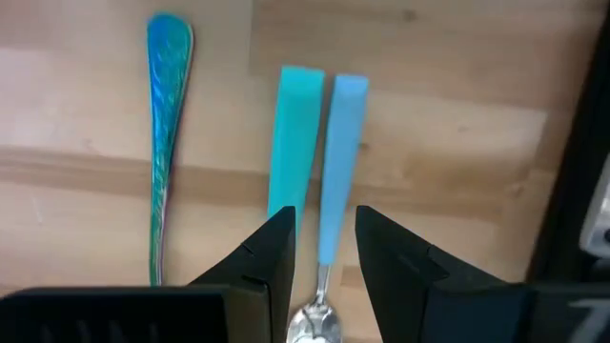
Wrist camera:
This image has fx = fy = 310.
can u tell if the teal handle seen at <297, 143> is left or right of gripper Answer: Confirmed: left.
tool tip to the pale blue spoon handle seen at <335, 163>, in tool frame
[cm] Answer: Approximately 0.4 cm to the right, 0.9 cm up and 3.8 cm forward.
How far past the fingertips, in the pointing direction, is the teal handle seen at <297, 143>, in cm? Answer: About 3.8 cm.
